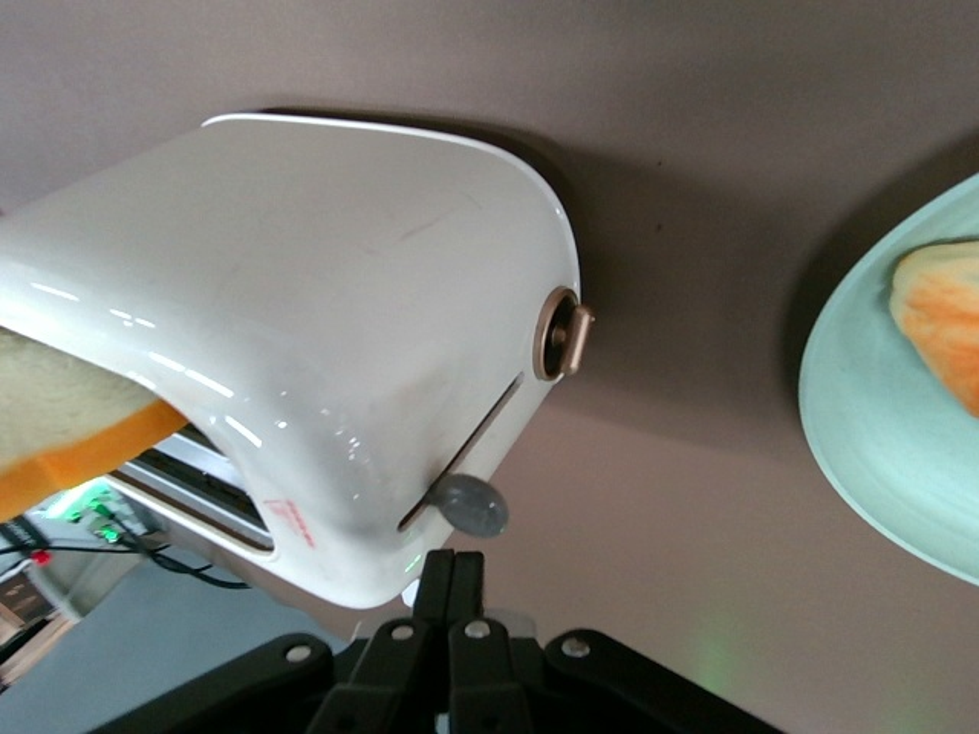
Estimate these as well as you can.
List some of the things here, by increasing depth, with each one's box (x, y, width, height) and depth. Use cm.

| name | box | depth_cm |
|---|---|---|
| white toaster | [0, 113, 589, 494] | 16.5 |
| bread slice | [0, 329, 187, 191] | 17.5 |
| bread slice | [890, 242, 89, 175] | 18.0 |
| light green plate | [800, 176, 179, 408] | 23.9 |

